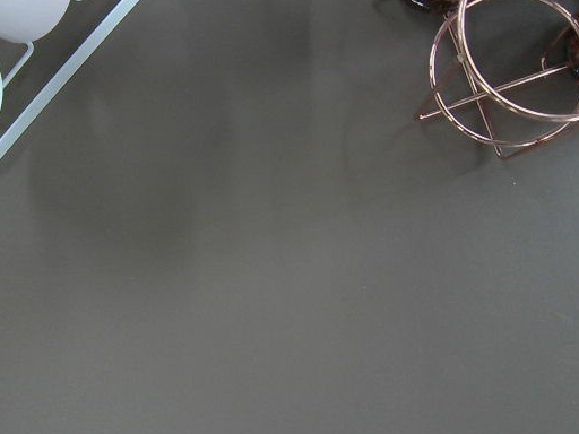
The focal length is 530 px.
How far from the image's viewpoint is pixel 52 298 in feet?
1.173

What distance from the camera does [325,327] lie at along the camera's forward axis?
350 millimetres

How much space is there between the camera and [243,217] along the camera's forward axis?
1.168 ft

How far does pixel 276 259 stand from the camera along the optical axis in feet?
1.160

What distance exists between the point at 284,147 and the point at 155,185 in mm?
92

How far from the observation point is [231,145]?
0.359m

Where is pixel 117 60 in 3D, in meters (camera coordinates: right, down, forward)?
(-0.120, -0.109, 0.366)

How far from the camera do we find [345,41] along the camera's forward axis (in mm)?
360

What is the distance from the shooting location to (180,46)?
14.35 inches

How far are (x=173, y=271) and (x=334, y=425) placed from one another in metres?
0.148

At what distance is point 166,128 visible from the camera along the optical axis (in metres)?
0.362

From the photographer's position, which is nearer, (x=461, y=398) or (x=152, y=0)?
(x=461, y=398)

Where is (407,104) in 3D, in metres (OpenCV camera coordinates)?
(0.078, -0.075, 0.356)

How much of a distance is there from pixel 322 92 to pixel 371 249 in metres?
0.111

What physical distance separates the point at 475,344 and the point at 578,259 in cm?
8.5

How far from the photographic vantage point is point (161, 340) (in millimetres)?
353

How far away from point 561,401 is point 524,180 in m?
0.145

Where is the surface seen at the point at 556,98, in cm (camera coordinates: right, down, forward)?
(17.4, -7.7, 35.2)

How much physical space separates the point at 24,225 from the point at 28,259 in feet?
0.079
